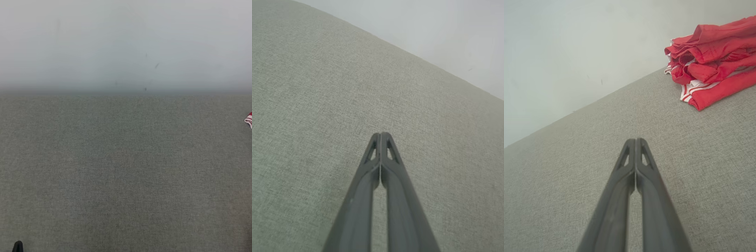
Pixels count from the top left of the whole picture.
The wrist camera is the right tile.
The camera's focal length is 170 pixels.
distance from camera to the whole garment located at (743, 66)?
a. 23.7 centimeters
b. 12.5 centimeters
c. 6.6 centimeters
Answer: a
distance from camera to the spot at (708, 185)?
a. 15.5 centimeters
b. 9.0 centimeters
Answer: a
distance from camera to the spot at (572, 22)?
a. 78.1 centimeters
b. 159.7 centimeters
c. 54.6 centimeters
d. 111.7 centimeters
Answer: c
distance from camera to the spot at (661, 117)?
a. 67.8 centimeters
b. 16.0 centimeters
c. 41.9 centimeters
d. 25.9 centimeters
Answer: d
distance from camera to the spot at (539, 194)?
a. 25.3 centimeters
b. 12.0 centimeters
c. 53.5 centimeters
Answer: a
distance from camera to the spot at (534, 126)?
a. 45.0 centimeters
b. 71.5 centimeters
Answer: b
